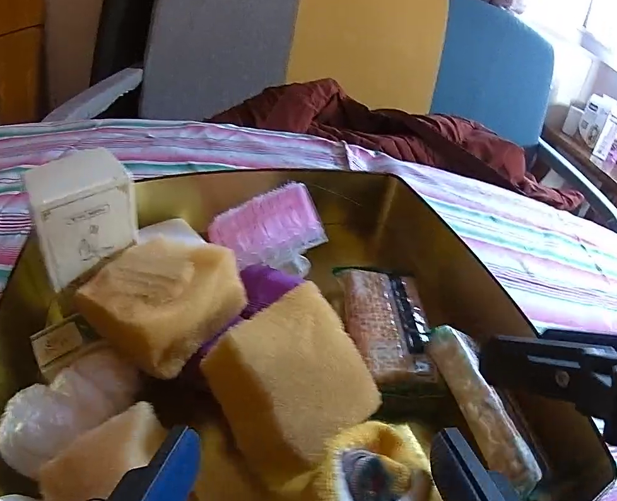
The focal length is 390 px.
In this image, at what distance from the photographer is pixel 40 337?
0.16 metres

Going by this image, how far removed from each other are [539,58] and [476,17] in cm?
23.2

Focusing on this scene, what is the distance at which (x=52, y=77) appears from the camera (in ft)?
3.59

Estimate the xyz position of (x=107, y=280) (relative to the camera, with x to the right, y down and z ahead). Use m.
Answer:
(-0.091, 0.010, 0.160)

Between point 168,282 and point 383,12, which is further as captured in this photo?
point 383,12

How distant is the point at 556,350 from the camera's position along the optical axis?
0.353 ft

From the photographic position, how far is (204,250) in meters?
0.17

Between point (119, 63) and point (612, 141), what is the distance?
1623 mm

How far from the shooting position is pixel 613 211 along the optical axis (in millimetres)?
715

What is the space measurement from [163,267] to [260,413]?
0.08 meters

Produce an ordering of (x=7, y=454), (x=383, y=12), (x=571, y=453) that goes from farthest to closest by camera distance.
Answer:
(x=383, y=12)
(x=571, y=453)
(x=7, y=454)

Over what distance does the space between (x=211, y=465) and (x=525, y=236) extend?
42.7cm

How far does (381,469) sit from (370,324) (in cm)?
11.7

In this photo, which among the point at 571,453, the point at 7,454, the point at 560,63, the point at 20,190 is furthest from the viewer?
the point at 560,63

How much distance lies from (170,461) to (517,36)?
1237mm

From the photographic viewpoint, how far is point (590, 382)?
85 millimetres

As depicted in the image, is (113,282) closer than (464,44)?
Yes

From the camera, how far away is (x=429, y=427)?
0.614 feet

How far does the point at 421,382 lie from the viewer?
0.19 meters

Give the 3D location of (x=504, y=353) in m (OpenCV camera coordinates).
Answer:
(0.071, 0.035, 0.123)

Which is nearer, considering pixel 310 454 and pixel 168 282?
pixel 310 454

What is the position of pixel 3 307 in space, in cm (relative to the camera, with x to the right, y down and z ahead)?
(-15.0, 1.9, 14.7)

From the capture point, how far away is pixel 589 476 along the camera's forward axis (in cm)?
13.4
